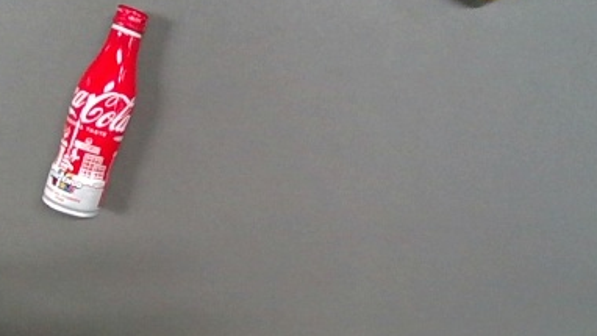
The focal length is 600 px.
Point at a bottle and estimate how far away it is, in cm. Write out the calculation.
Position in the image: (99, 111)
Edges: (66, 213), (134, 9)
Apparent span = sqrt((134 - 66)**2 + (213 - 9)**2) = 215 px
Physical span ~ 18.7 cm
Depth = focal length * physical span / apparent span = 600 * 18.7 / 215 = 52.2 cm
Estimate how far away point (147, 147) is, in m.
0.568
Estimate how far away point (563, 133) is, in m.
0.559
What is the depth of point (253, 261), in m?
0.590
